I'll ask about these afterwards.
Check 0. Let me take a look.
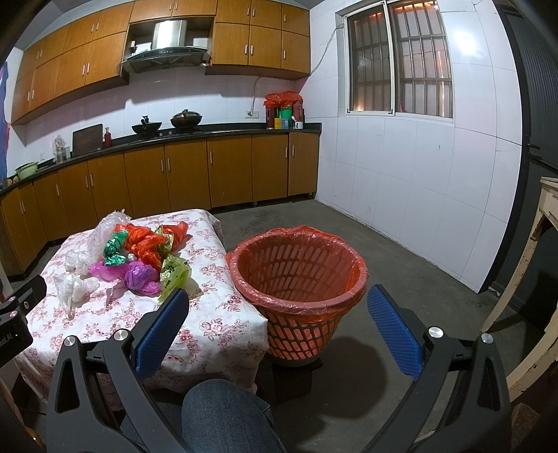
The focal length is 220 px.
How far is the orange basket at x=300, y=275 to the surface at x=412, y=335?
0.54 m
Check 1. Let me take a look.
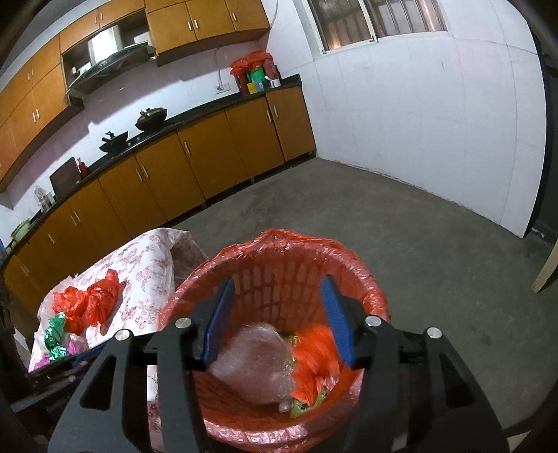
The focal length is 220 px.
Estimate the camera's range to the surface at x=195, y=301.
0.29 m
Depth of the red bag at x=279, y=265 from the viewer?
0.33 m
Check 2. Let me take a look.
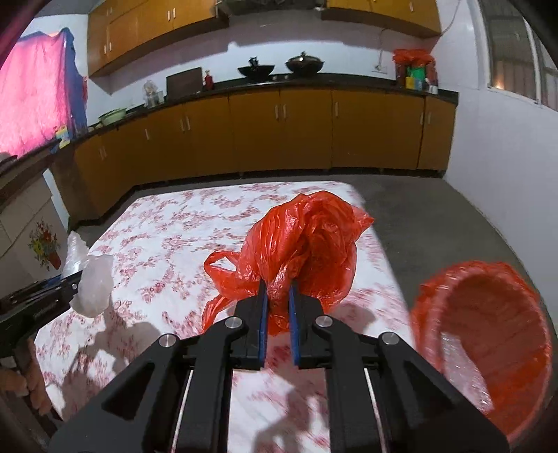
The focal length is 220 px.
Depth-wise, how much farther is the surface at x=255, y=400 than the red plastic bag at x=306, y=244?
0.03 m
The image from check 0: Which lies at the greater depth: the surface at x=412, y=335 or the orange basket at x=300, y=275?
the orange basket at x=300, y=275
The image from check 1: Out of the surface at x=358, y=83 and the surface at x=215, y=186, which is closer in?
the surface at x=358, y=83
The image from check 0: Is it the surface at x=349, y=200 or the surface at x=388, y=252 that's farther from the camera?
the surface at x=349, y=200
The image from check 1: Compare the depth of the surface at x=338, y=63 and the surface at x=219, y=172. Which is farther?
the surface at x=219, y=172
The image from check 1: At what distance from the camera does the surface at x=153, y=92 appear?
1.56 m
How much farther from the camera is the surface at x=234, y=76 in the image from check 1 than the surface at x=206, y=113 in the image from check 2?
0.39 m
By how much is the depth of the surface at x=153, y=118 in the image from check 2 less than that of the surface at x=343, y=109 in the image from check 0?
0.39 m
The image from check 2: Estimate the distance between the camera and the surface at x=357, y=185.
1.55 m
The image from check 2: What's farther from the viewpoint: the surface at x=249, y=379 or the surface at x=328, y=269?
the surface at x=249, y=379
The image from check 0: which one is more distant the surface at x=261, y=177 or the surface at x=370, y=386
the surface at x=261, y=177
